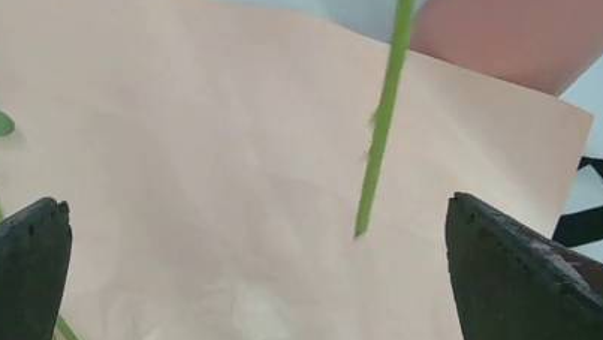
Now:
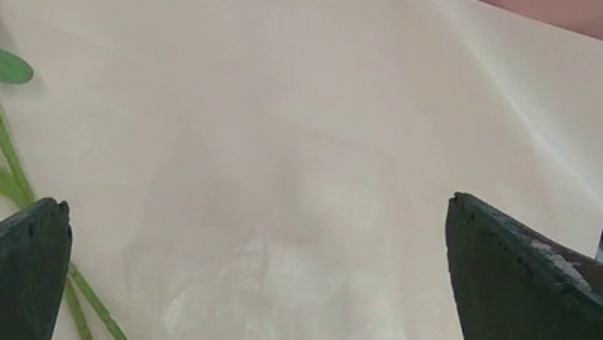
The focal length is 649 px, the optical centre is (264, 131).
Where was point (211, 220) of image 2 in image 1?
[182, 261]
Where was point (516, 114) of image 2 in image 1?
[462, 158]
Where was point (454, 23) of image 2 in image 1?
[403, 75]
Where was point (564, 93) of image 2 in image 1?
[504, 138]
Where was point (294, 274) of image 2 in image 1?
[259, 310]
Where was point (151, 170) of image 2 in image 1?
[125, 215]
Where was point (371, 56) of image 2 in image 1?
[329, 106]
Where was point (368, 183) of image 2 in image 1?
[328, 224]
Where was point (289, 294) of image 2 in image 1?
[255, 329]
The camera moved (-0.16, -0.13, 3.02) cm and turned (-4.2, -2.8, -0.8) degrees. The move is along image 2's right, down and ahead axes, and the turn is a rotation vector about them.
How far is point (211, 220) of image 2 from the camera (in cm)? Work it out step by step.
Same point in image 1: (182, 261)
Lens distortion: small
With the camera's turn undone = (182, 261) rotated by (4.2, 2.8, 0.8) degrees = (213, 211)
Parallax in y = 211 - 220 = -9 px, too small to triangulate
Depth by eye ≈ 34.7 cm
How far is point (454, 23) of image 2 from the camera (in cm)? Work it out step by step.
Same point in image 1: (403, 75)
Lens distortion: small
With the camera's turn undone = (403, 75) rotated by (4.2, 2.8, 0.8) degrees = (439, 28)
Parallax in x = 439 - 454 = -15 px
Pixels from centre = 439 - 264 = 175 px
Depth = (focal length × move right - pixels from centre × move ahead) / parallax = (649 × (-0.16) - 175 × 3.02) / (-15) = (-103.84 - 528.5) / (-15) = -632.34 / (-15) = 42.2 cm
